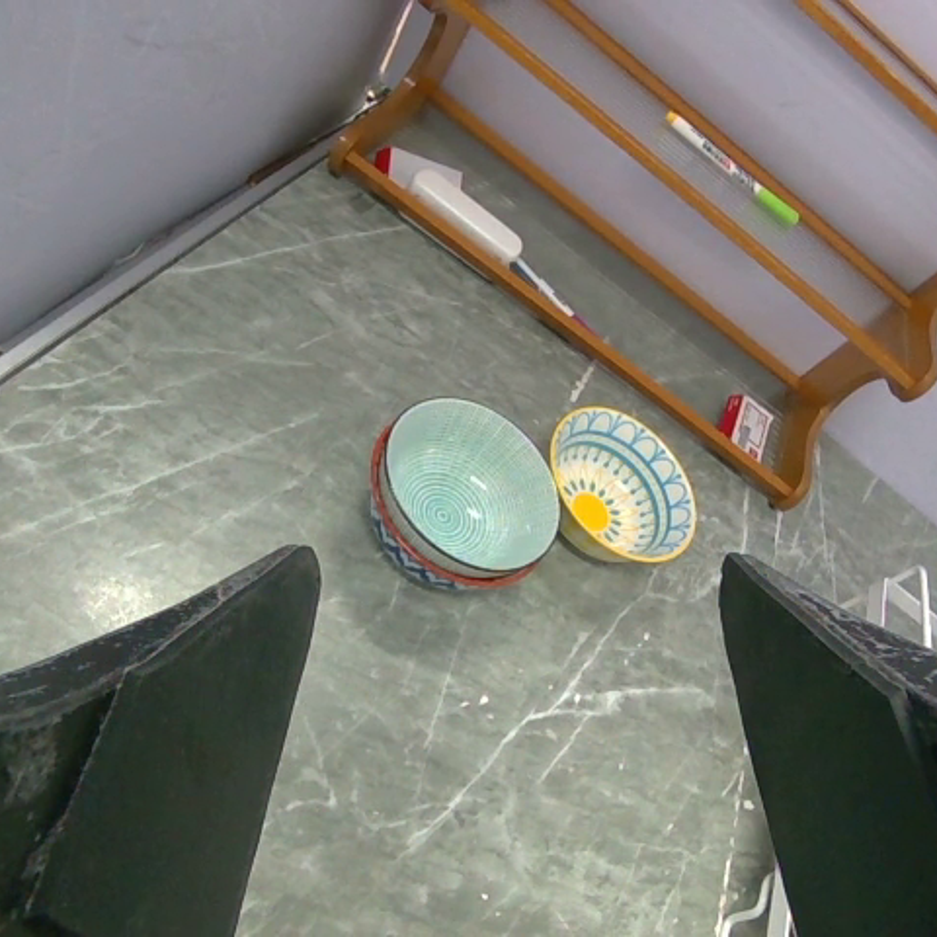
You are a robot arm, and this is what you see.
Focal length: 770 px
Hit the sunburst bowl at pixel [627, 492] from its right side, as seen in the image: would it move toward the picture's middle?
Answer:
yes
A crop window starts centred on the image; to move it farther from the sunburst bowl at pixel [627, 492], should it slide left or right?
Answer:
left
